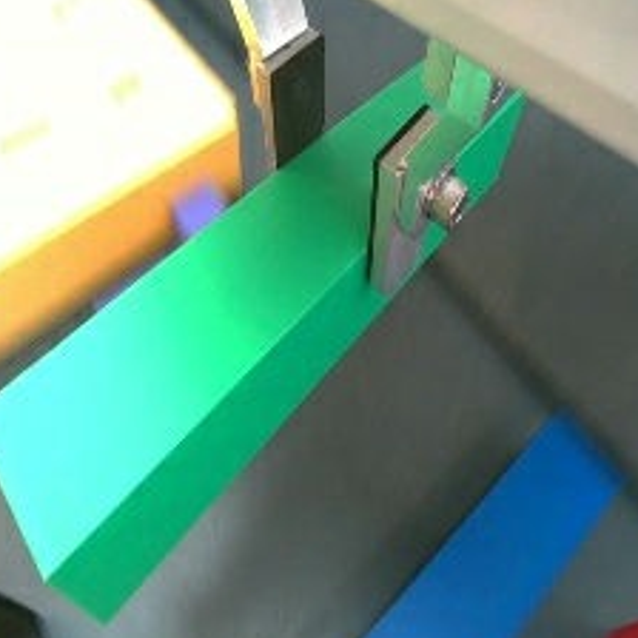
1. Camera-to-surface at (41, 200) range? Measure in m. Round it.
0.25m.
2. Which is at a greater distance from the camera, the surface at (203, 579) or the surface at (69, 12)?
The surface at (69, 12).
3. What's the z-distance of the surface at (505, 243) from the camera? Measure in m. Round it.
0.29m.
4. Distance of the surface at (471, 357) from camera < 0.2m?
No.
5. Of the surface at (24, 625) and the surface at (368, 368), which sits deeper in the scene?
The surface at (368, 368).
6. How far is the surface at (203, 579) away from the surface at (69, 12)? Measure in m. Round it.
0.32m.
